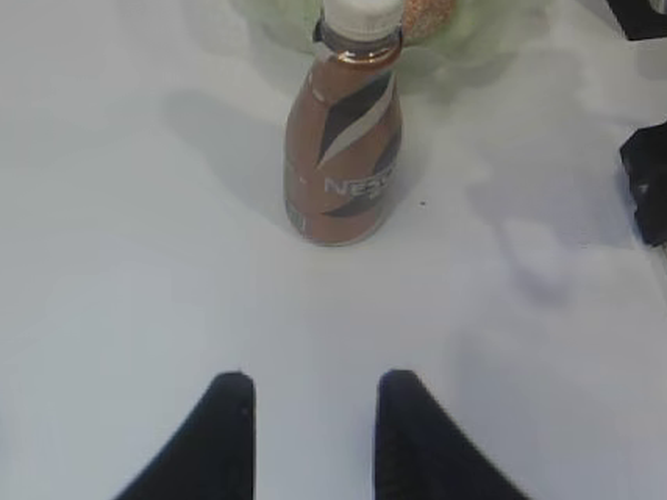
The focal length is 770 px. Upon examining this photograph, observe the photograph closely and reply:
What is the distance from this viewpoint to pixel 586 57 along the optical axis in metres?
0.515

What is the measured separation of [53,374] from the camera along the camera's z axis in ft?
1.242

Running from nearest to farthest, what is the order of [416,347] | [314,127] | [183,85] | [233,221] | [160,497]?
[160,497]
[314,127]
[416,347]
[233,221]
[183,85]

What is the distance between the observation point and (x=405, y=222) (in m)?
0.439

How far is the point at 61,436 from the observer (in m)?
0.364

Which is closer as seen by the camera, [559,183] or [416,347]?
[416,347]

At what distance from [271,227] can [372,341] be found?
0.087 metres

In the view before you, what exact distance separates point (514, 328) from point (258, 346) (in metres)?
0.134

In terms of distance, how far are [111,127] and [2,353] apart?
0.494ft

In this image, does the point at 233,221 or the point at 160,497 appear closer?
the point at 160,497

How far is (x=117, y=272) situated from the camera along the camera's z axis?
1.344 feet

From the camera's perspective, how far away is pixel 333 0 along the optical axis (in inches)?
11.79

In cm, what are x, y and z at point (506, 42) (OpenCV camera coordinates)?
(11.6, -13.9, 51.7)

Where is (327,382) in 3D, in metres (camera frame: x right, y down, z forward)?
(-0.003, 0.066, 0.387)

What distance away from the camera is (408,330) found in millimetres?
405

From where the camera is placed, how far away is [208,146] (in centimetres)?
45.6

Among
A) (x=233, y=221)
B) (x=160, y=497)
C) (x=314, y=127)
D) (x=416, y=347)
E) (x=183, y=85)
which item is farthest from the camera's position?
(x=183, y=85)

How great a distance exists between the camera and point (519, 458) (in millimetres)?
375

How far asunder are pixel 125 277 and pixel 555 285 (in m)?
0.232

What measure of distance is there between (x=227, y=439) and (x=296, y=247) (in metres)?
0.331

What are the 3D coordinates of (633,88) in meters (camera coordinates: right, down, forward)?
(0.192, -0.104, 0.503)

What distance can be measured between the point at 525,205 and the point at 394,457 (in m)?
0.368

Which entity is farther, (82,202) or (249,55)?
(249,55)
